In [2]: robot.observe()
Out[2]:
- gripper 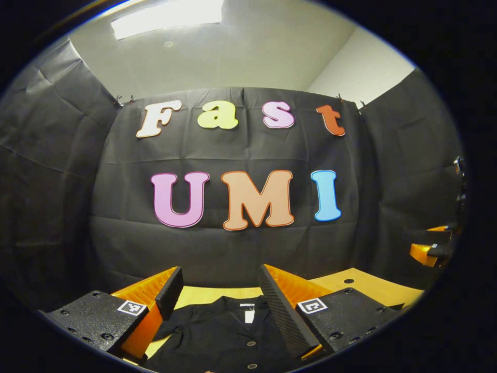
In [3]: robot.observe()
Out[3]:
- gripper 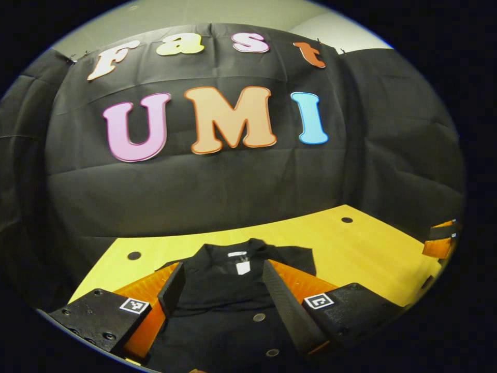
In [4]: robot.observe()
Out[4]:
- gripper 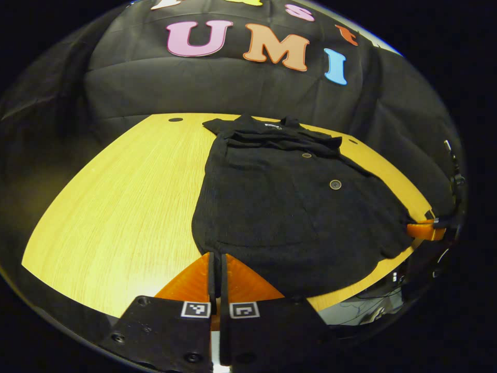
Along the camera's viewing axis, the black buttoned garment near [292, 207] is 8.5 inches out.
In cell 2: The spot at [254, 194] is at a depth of 28.8 inches.
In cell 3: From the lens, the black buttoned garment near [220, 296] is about 10.3 inches away.
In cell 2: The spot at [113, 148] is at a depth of 29.0 inches.
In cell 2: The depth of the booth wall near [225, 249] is 26.8 inches.
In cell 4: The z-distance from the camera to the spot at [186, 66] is 19.6 inches.
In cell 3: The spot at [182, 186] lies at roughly 22.5 inches from the camera.
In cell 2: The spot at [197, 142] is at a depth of 31.0 inches.
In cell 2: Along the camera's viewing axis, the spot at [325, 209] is 29.4 inches out.
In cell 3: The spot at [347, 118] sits 27.3 inches from the camera.
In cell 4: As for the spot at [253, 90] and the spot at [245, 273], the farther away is the spot at [253, 90].
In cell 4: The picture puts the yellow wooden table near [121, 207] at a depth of 6.4 inches.
